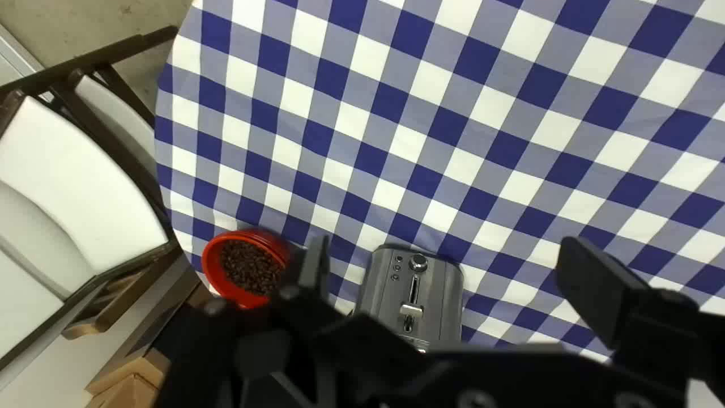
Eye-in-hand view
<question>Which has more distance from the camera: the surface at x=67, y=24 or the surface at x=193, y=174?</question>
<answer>The surface at x=67, y=24.</answer>
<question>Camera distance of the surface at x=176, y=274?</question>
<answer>Approximately 149.0 centimeters.</answer>
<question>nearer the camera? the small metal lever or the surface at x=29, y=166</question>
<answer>The small metal lever.</answer>
